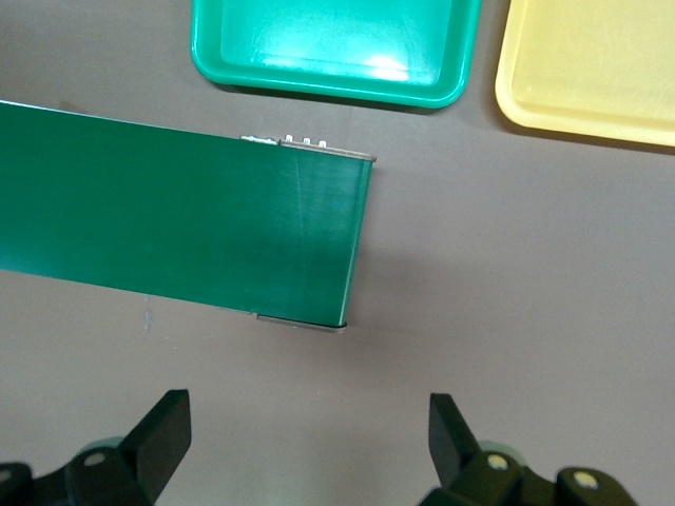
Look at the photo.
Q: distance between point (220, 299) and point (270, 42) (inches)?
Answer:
9.7 in
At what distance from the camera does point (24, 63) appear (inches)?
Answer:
15.8 in
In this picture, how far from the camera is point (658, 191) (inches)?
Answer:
15.6 in
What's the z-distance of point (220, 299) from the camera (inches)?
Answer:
14.3 in
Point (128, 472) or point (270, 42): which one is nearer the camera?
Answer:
point (128, 472)
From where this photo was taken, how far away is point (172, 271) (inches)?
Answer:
14.2 in
